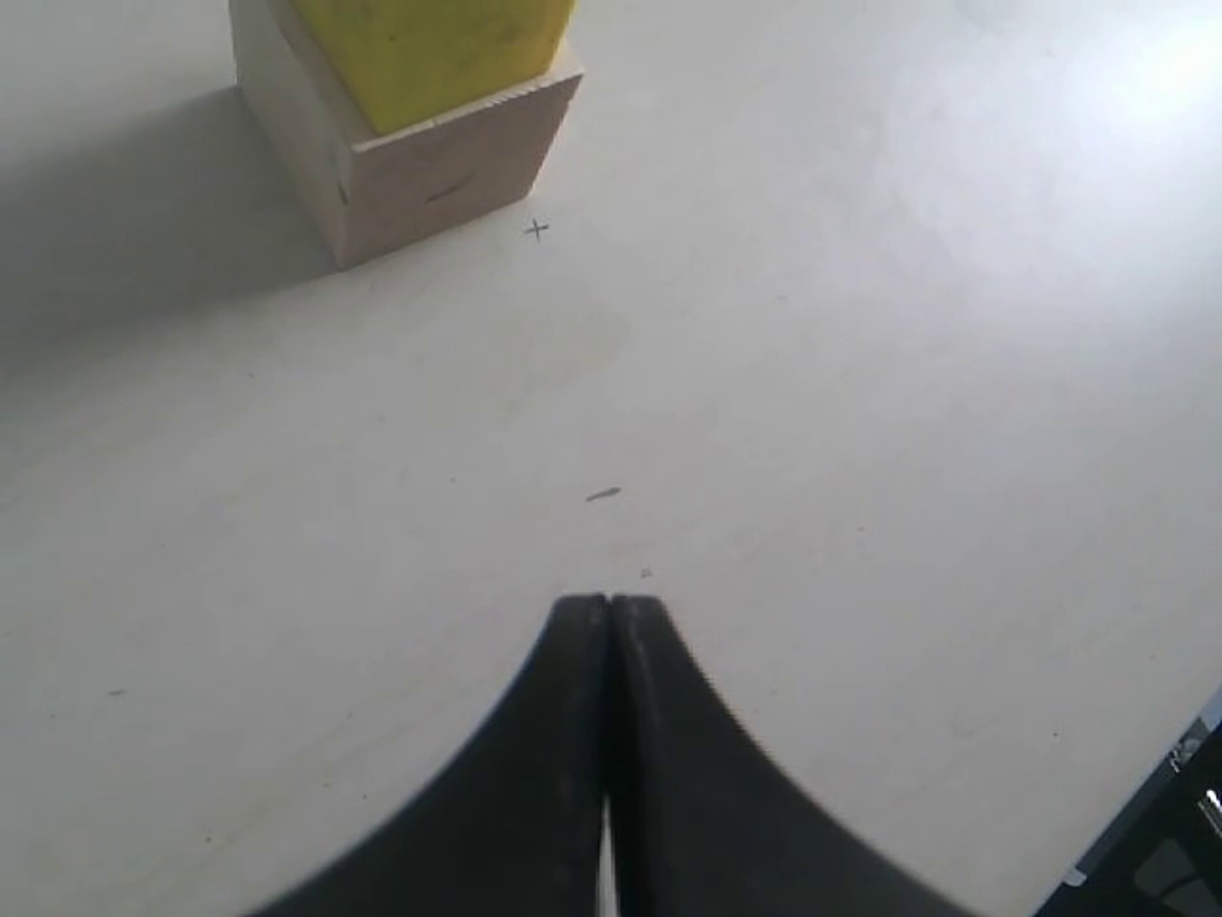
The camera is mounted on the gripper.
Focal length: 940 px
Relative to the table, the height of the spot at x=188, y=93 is 0 millimetres.
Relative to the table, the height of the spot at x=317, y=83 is 82 millimetres.
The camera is 323 millimetres above the table.
